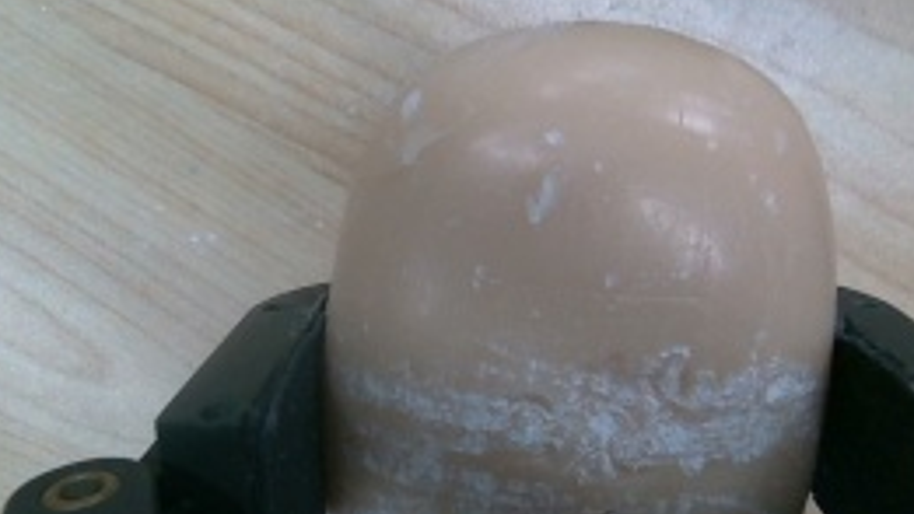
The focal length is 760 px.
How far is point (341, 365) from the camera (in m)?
0.08
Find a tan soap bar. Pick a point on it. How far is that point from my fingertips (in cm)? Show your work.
Where the fingertips would meet: pixel (580, 358), depth ≈ 11.2 cm
Tan soap bar: pixel (586, 330), depth ≈ 7.0 cm
Forward = object depth − fingertip depth = 7.0 − 11.2 = -4.2 cm
Right of the fingertips ≈ -0.3 cm
Down from the fingertips ≈ -0.5 cm
Distance = √(forward² + right² + down²) = √((-4.2)² + (-0.3)² + (-0.5)²) = 4.2 cm
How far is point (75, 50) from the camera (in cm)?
11.5
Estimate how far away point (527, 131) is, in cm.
6.9
